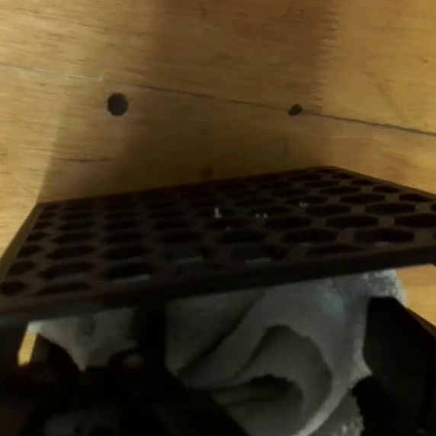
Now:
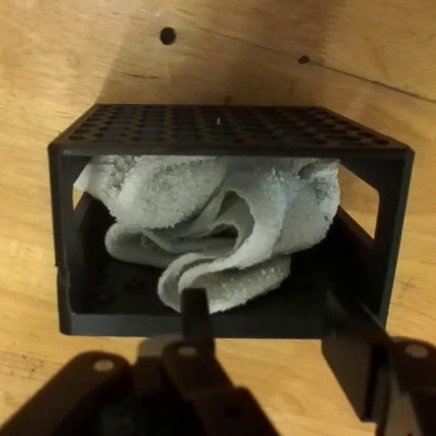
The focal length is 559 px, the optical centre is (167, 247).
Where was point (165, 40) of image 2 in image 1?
[114, 110]
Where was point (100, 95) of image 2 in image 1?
[40, 192]
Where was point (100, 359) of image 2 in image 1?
on the gripper
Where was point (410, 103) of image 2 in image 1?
[432, 144]
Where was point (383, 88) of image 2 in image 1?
[398, 130]
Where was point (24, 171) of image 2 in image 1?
out of view
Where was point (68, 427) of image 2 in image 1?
on the gripper
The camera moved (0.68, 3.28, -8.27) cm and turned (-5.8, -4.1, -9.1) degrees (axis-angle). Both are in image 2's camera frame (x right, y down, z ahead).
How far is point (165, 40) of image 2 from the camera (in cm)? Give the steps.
Same point in image 1: (114, 110)
Lens distortion: small
Without the rotation = (114, 110) rotated by (5.8, 4.1, 9.1) degrees = (181, 45)
Disparity in x = 181 - 165 = 16 px
Pixels from centre = 181 - 167 = 14 px
Depth = (focal length * move right - pixels from centre * move ahead) / disparity = (559 * 0.68 - 14 * (-8.27)) / 16 = (380.12 - (-115.78)) / 16 = 495.9 / 16 = 31.0 cm
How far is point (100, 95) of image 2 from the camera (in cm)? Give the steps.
Same point in image 1: (40, 192)
Lens distortion: small
Without the rotation = (40, 192) rotated by (5.8, 4.1, 9.1) degrees = (94, 119)
Disparity in y = 119 - 95 = 24 px
Pixels from centre = 119 - 247 = -128 px
Depth = (focal length * move down - pixels from centre * move ahead) / disparity = (559 * 3.28 - (-128) * (-8.27)) / 24 = (1833.52 - 1058.56) / 24 = 774.96 / 24 = 32.3 cm
